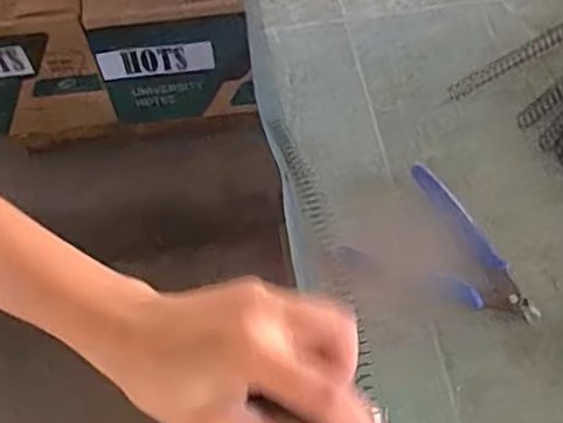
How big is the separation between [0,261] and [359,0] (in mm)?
368

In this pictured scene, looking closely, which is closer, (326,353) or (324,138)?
(326,353)

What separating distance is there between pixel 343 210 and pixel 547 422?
7.12 inches

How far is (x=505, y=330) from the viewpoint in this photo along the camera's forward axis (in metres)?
0.40

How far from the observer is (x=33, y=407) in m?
0.56

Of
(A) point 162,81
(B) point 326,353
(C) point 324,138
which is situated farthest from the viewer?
(A) point 162,81

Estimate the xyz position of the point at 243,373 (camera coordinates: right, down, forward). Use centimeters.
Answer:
(-1.6, 6.8, 27.3)

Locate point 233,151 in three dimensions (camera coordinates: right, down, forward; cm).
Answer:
(-11.5, -13.8, 158.2)

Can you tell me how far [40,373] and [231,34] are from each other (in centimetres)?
84.3

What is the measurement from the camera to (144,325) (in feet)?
0.96

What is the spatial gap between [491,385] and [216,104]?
3.568ft

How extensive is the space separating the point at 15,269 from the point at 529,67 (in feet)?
1.26

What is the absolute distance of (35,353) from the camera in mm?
561

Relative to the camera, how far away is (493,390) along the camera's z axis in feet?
1.24

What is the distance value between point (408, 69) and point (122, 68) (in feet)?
3.00

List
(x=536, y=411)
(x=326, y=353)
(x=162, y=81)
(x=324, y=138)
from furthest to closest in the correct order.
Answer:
(x=162, y=81) → (x=324, y=138) → (x=536, y=411) → (x=326, y=353)

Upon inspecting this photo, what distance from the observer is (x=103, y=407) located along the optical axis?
577 millimetres

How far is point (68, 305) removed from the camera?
0.31m

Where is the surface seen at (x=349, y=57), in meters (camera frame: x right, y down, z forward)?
(0.052, -0.116, 0.522)

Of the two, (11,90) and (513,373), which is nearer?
(513,373)

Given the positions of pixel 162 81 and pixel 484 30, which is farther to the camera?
pixel 162 81

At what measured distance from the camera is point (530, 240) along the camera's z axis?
0.43 meters

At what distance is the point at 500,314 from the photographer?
15.76 inches
